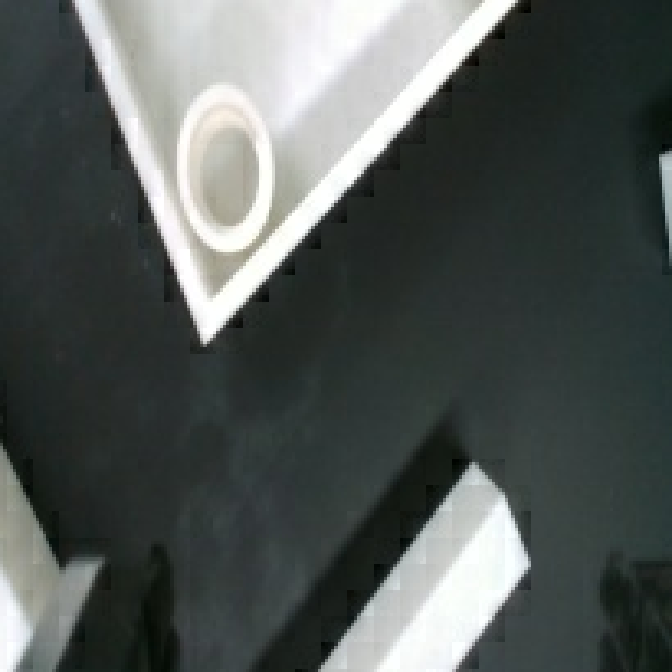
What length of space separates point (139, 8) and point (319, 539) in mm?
138

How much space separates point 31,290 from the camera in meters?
0.200

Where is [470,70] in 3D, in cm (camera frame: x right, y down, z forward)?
(5.8, -6.4, 22.0)

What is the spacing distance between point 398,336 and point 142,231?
10.6cm

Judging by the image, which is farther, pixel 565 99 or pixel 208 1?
pixel 565 99

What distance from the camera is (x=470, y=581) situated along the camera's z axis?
0.658 feet

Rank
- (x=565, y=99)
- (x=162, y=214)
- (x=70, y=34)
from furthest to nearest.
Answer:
1. (x=565, y=99)
2. (x=70, y=34)
3. (x=162, y=214)

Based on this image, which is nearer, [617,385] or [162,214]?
[162,214]

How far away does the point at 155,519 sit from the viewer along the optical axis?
211mm

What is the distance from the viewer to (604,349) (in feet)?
0.778

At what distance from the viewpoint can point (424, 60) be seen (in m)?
0.214

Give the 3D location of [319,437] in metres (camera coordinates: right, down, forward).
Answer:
(-0.007, 0.024, 0.219)

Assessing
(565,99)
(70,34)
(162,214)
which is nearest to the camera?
(162,214)

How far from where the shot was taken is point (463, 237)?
22.4cm

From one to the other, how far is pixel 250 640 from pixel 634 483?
18.1 centimetres

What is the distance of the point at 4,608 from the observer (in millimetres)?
176

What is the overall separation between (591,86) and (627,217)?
0.126 ft

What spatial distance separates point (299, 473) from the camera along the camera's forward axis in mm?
218

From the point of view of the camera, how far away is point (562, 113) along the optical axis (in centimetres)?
22.8

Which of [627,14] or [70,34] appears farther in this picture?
[627,14]

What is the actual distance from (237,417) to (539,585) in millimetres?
144

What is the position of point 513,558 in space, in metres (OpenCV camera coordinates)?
(0.070, 0.050, 0.205)
